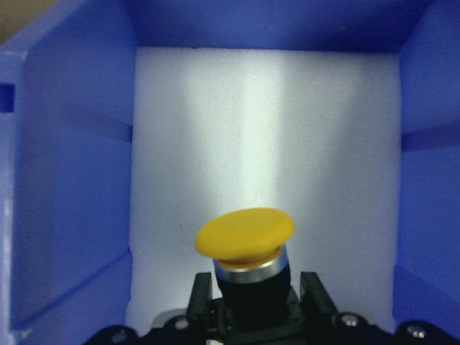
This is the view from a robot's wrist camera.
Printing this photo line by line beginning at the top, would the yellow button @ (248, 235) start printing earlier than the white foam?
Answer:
no
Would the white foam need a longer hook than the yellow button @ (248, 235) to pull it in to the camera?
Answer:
yes
